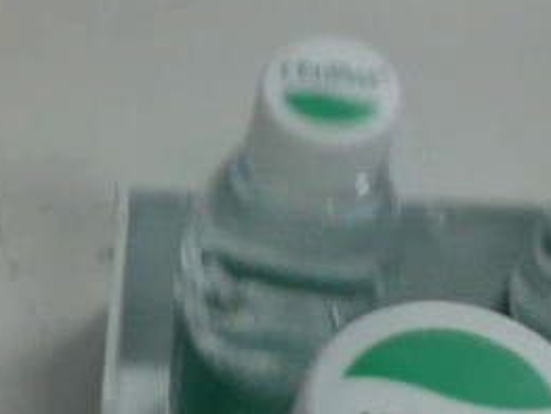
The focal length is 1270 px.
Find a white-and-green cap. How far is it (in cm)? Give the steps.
Location: (327, 99)
Opposite edges: (306, 188), (344, 37)
Size in the image = √((344 - 306)² + (188 - 37)²) = 156 px
Actual size ≈ 3.4 cm
Distance = focal length · actual size / size in the image = 1270 · 3.4 / 156 = 27.7 cm
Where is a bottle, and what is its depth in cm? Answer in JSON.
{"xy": [291, 251], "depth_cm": 31.4}
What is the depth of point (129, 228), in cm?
43.7
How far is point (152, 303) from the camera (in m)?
0.470
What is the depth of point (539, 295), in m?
0.348
